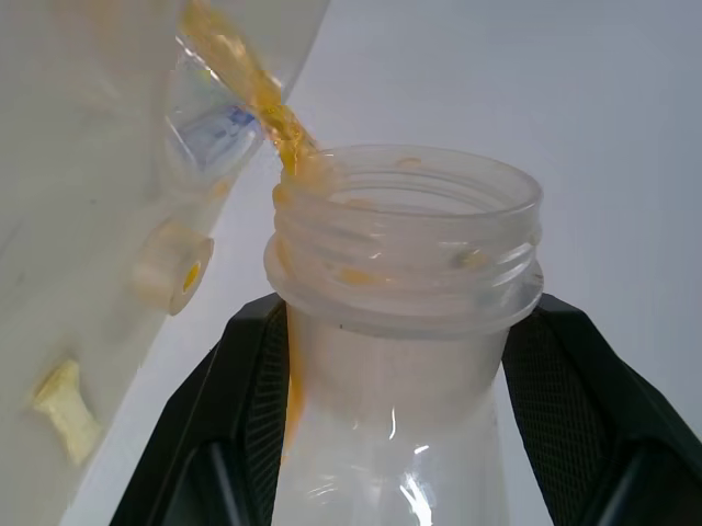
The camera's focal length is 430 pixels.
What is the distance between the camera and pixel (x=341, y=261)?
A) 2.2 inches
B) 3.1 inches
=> B
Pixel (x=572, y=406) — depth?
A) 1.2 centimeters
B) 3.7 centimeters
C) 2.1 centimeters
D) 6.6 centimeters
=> D
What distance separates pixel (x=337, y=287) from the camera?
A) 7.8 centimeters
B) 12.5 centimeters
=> A
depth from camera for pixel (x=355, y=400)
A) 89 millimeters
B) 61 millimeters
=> A
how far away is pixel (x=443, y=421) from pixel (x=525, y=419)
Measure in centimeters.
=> 1.9 centimeters.
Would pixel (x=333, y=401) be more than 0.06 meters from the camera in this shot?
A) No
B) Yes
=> B
